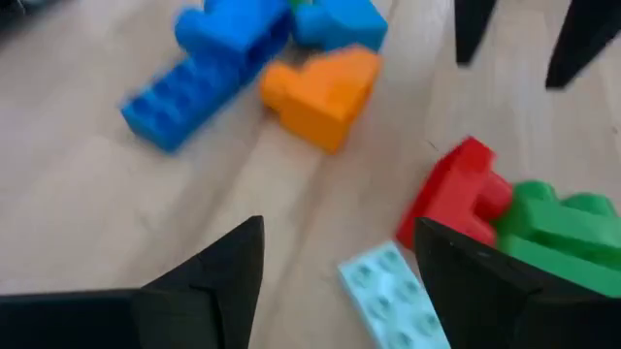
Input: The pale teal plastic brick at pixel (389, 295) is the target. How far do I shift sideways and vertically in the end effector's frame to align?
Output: right: 25 millimetres, down: 48 millimetres
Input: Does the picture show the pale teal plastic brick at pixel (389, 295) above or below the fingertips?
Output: below
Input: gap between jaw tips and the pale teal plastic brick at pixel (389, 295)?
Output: around 58 millimetres
